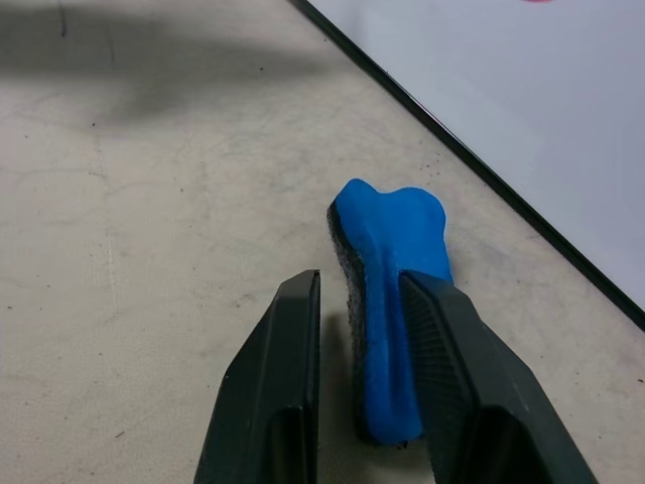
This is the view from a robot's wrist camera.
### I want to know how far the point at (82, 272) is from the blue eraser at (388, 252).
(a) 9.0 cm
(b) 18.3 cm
(a)

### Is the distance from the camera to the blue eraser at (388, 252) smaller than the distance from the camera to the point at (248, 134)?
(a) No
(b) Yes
(b)

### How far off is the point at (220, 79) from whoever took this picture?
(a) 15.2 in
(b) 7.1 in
(b)

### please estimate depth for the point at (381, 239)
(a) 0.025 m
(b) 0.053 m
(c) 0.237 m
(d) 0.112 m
(d)

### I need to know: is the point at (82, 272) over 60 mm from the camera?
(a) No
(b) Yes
(b)

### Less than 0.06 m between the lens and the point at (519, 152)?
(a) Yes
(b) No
(b)

